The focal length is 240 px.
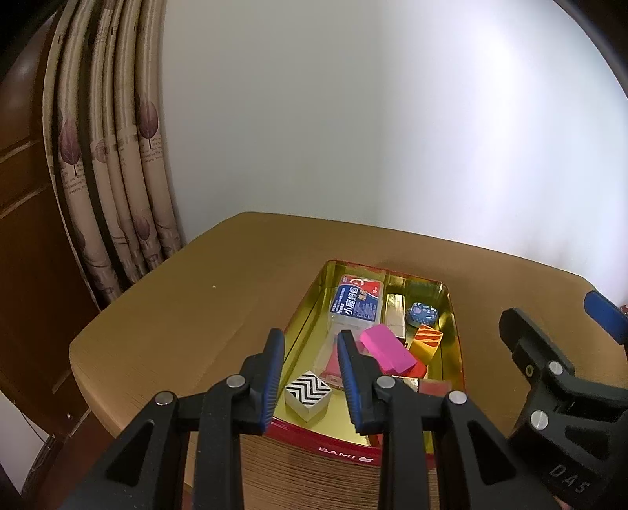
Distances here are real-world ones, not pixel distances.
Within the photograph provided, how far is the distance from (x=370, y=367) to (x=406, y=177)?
1.815ft

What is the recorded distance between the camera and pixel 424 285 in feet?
0.970

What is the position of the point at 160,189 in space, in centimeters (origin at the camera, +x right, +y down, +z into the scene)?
(-49.7, -26.3, 64.6)

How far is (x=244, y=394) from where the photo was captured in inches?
2.84

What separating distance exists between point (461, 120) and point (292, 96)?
406mm

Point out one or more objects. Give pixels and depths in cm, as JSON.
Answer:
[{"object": "zigzag cube", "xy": [308, 394], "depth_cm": 18.0}]

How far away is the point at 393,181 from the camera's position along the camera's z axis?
21.18 inches

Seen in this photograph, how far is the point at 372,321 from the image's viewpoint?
0.253 m

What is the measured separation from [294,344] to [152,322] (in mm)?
224

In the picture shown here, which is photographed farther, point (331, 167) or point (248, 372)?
point (331, 167)

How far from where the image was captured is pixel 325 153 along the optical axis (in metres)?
0.538

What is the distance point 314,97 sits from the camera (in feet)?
1.510

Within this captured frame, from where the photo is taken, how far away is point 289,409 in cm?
19.7

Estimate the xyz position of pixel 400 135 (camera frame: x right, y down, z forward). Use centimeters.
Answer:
(21.2, -31.6, 47.4)

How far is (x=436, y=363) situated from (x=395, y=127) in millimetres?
503

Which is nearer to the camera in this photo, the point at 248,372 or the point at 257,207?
the point at 248,372

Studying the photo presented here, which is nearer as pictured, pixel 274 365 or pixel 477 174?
pixel 274 365

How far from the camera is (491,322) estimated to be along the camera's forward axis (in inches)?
11.07
